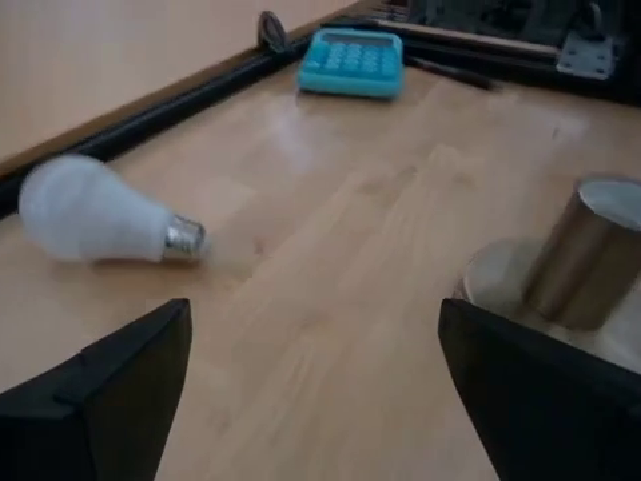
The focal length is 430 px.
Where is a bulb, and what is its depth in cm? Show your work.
Position in the image: (100, 213)
Edges: (113, 171), (113, 258)
Span in pixels = 258 - 171 = 87 px
True span ≈ 4.9 cm
Distance = focal length · true span / span in pixels = 430 · 4.9 / 87 = 24.2 cm
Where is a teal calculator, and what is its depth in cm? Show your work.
Position in the image: (351, 63)
Edges: (303, 57), (402, 67)
Span in pixels = √((402 - 303)² + (67 - 57)²) = 100 px
True span ≈ 10.5 cm
Distance = focal length · true span / span in pixels = 430 · 10.5 / 100 = 45.1 cm
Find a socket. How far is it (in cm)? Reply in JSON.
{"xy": [601, 254], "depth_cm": 17.8}
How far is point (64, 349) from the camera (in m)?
0.196
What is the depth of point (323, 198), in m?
0.307
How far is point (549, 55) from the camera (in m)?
0.503
